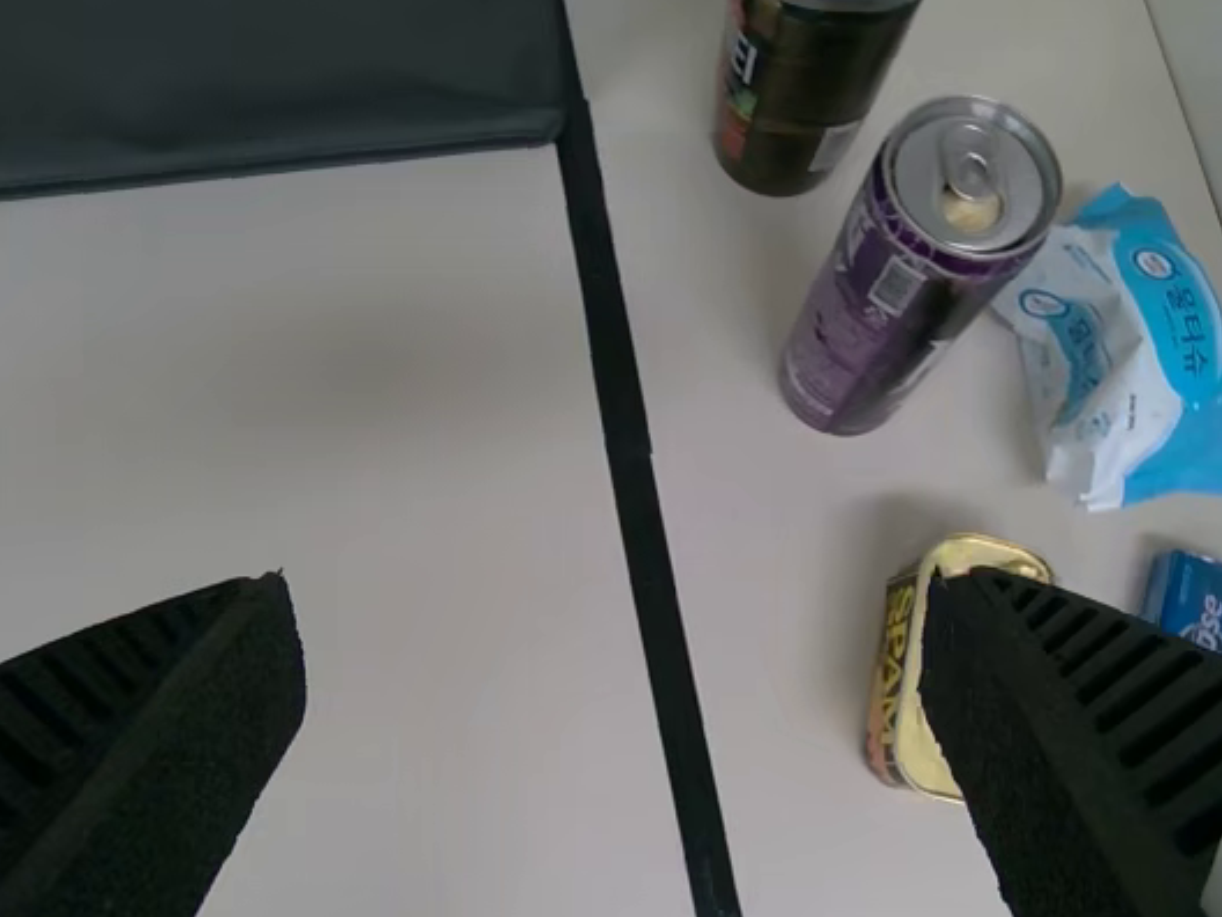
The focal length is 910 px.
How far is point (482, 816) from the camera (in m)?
0.36
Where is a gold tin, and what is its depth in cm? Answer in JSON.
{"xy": [903, 753], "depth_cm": 32.9}
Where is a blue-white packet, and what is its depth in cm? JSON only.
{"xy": [1109, 309], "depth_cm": 36.3}
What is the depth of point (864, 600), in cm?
38.9
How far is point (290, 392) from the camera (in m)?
0.39
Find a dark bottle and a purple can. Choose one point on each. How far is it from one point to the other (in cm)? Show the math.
Dark bottle: at (811, 47), depth: about 33.6 cm
Purple can: at (961, 191), depth: about 26.8 cm
Gap in the image plane: about 8.7 cm
Depth gap = 33.6 - 26.8 = 6.8 cm
Straight-line distance = sqrt(gap in the image plane^2 + depth gap^2) = sqrt(8.7^2 + 6.8^2) = 11.0 cm
